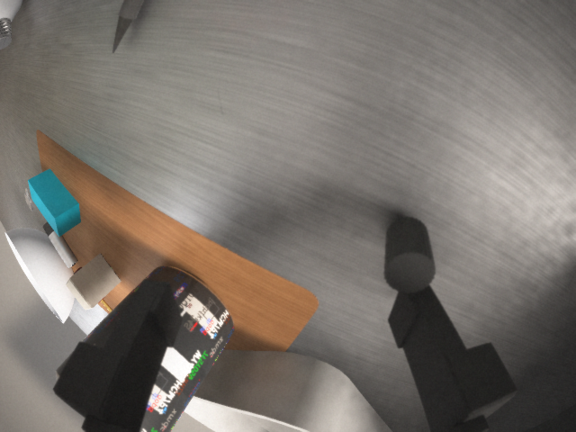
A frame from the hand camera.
[request] Is the bowl at 43,268 out past 10 cm from the camera? True or false?
[reply] True
[request] Find the depth of the battery at 60,246. Answer in cm.
[reply] ~23 cm
[request] farther from camera: the can at 188,349 or the block at 93,282?
[reply] The block
[request] distance from camera to the key at 28,200 (cm)?
[reply] ~26 cm
[request] The cap at 409,256: less than 15 cm from camera? True or false?
[reply] True
[request] What is the true 3D distance from the block at 93,282 to the bowl at 43,268 (cm)?
[reply] ~13 cm
[request] depth of the spot at pixel 152,78
Answer in cm.
[reply] ~10 cm
